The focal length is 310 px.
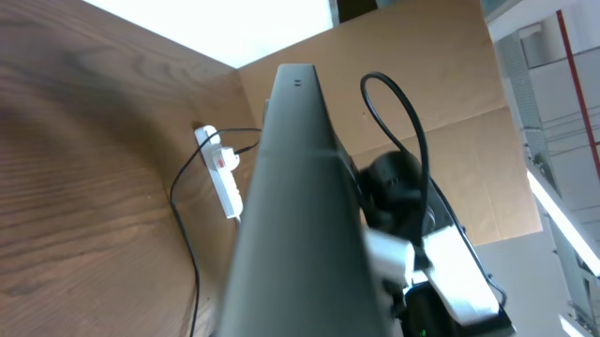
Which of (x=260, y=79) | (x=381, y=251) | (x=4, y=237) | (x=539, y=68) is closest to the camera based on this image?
(x=381, y=251)

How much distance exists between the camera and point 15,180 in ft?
0.953

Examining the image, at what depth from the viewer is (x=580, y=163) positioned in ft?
9.134

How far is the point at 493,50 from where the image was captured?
34.18 inches

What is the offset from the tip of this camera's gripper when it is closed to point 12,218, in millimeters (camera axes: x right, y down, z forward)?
(-267, 12, 184)

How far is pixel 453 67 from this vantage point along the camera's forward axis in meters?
0.901

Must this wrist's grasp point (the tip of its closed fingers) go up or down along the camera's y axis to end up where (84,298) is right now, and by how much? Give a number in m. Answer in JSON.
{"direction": "down", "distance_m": 0.103}

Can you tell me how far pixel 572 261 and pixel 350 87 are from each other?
11.203 ft

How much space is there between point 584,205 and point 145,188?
147.46 inches

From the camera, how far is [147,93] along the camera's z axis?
0.538 metres

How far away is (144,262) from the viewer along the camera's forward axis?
0.412m

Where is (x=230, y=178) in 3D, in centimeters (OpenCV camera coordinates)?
(-16.2, 2.1, 68.3)

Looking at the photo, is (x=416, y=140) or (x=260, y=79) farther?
(x=260, y=79)

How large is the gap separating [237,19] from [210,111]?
229 mm

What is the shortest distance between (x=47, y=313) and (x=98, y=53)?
0.358m

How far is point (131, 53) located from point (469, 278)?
61.2 cm

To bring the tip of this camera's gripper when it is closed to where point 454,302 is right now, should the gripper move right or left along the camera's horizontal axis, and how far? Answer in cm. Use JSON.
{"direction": "right", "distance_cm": 17.2}

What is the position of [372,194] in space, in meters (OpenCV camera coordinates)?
(0.065, 0.024, 0.284)

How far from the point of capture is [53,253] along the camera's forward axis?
0.996 feet

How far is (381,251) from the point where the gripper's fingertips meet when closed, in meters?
0.099

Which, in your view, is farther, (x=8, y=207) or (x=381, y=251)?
(x=8, y=207)

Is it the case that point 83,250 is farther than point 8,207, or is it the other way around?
point 83,250

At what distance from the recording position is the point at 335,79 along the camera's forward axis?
0.993 m

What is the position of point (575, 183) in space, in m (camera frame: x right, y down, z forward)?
(2.550, 0.132, 2.821)

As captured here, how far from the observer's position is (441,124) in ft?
3.080

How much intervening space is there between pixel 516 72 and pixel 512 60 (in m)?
0.125

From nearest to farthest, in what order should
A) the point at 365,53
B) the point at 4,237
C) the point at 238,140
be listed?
the point at 4,237, the point at 238,140, the point at 365,53
